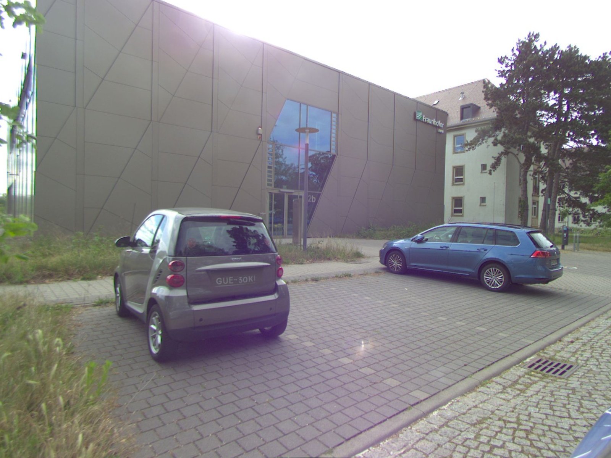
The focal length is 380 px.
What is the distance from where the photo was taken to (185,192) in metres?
17.0

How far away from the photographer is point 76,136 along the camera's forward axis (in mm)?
14360

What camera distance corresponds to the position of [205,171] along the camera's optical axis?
58.0 ft

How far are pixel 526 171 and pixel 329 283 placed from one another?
3326cm

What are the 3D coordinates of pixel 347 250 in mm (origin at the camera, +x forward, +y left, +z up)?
(13691, -1518, -730)

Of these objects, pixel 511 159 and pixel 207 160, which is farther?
pixel 511 159

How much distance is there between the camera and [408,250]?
394 inches

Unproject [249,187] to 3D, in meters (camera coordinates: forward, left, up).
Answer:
(19.13, 2.80, 2.03)

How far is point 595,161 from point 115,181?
40713 mm

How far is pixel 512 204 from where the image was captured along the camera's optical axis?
129 feet

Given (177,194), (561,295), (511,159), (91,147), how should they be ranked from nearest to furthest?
(561,295)
(91,147)
(177,194)
(511,159)

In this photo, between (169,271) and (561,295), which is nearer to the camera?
(169,271)

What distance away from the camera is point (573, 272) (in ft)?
38.4

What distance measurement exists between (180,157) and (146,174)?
1687mm

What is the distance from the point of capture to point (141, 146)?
15.8 meters

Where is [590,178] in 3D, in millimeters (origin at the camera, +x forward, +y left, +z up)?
(30058, -23025, 3948)

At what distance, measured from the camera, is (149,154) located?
52.7 feet

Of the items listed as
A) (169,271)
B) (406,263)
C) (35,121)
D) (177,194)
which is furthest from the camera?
(177,194)

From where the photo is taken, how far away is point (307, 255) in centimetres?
1217

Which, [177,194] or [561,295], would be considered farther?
[177,194]

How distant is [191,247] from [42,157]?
13.1 m

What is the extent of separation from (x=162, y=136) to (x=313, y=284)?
11.5 metres

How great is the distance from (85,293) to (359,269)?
6611 millimetres
